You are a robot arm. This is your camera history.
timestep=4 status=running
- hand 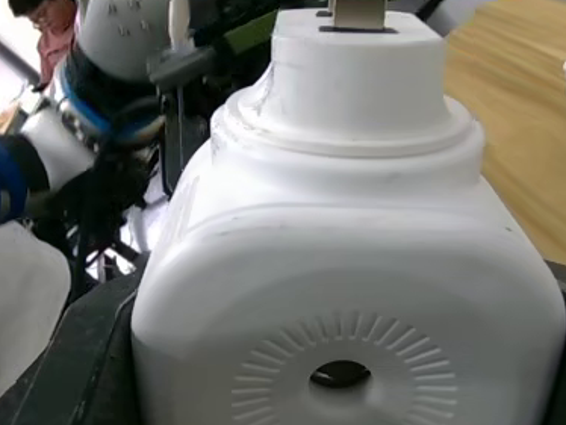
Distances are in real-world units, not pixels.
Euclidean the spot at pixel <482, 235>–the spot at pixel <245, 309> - 1.1 in.
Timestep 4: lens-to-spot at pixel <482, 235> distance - 2.7 in.
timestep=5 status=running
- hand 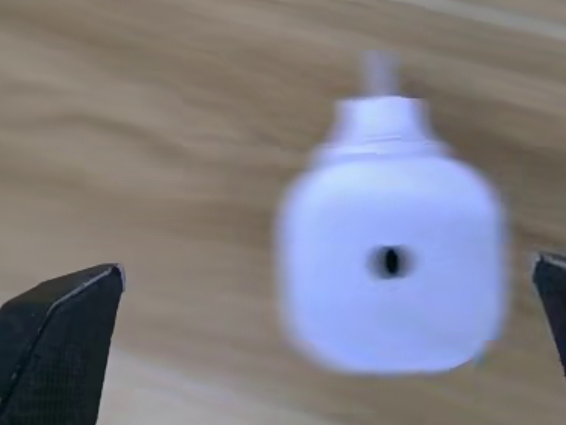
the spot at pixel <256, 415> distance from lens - 6.9 in.
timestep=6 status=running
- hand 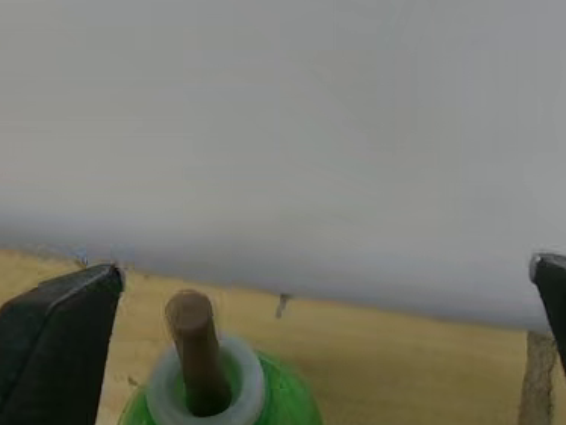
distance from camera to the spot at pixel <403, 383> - 6.6 in.
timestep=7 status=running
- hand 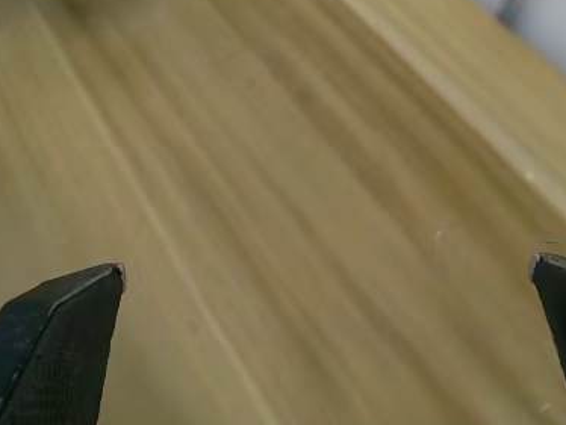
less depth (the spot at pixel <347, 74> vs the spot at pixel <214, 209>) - The spot at pixel <214, 209>.
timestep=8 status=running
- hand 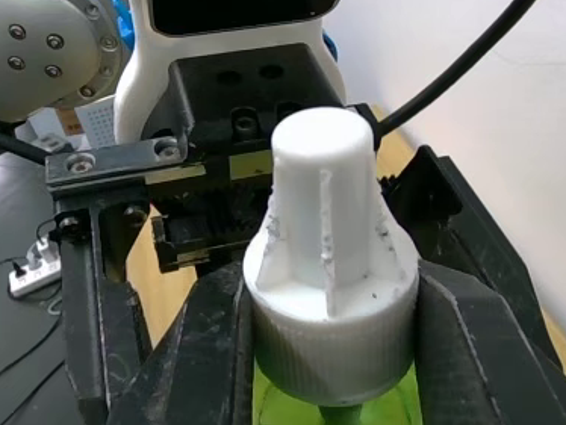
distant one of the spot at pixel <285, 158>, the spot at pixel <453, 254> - The spot at pixel <453, 254>.
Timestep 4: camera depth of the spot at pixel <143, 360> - 3.0 in.
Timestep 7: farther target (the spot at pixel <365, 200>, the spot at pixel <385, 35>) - The spot at pixel <385, 35>.
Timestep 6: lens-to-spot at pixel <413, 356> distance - 6.9 in.
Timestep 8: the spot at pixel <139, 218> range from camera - 5.2 in.
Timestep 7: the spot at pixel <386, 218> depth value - 9.6 in.
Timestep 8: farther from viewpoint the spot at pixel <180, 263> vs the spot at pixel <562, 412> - The spot at pixel <180, 263>.
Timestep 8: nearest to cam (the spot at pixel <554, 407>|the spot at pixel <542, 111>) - The spot at pixel <554, 407>.
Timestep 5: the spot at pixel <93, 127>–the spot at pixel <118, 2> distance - 1.8 in.
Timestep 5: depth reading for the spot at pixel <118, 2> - 8.2 in.
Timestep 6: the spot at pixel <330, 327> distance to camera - 7.2 in.
